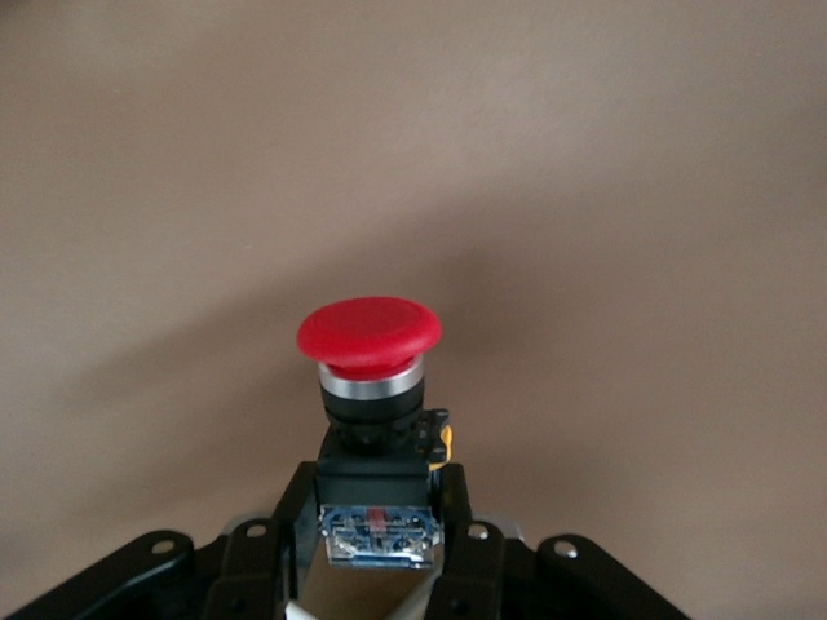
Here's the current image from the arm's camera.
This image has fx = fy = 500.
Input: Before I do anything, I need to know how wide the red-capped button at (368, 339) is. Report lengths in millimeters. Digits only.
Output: 40
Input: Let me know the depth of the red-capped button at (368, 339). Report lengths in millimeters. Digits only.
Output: 138
